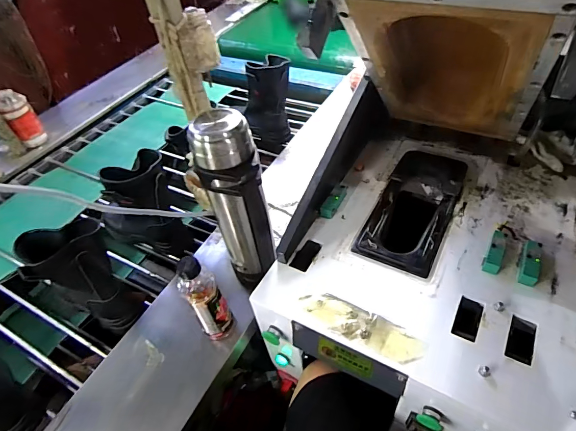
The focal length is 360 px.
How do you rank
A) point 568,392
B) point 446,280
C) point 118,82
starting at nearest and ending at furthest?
point 568,392
point 446,280
point 118,82

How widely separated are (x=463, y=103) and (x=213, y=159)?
546 millimetres

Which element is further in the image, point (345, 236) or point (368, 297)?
point (345, 236)

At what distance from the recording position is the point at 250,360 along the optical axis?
1291 mm

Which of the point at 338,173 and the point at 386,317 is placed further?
the point at 338,173

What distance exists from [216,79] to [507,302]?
1.506 meters

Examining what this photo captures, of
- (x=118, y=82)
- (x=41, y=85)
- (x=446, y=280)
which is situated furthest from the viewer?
(x=118, y=82)

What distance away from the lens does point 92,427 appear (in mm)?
675

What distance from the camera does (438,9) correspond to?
41.9 centimetres

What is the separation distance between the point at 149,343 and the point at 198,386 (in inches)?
5.77

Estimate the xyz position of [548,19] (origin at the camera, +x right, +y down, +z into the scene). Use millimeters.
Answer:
(270, -202, 377)

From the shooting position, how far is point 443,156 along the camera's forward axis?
2.794 feet

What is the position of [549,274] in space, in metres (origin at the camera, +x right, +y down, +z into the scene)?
(0.460, 0.104, 0.619)

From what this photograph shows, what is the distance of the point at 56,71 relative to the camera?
235.5 cm

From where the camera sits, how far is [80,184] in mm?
1211

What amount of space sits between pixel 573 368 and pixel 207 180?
641 mm

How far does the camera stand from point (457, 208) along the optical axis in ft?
2.440

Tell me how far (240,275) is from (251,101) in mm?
610

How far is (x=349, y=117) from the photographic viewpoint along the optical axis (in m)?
0.769

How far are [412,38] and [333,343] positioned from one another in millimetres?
519

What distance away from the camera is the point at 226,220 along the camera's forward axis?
725mm

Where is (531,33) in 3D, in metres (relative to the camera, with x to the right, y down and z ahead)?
(0.270, -0.200, 0.402)

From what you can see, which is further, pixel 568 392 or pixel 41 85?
pixel 41 85
